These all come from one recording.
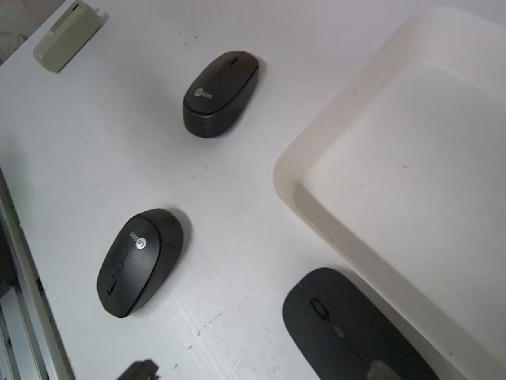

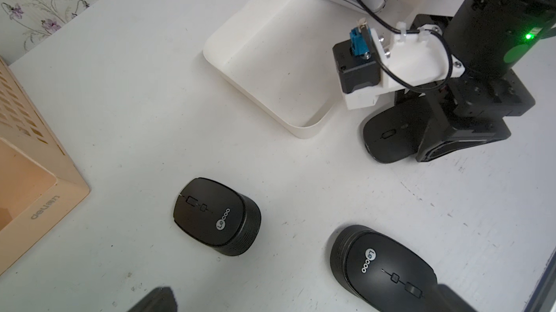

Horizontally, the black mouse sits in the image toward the right.
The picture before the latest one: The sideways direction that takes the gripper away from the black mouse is right.
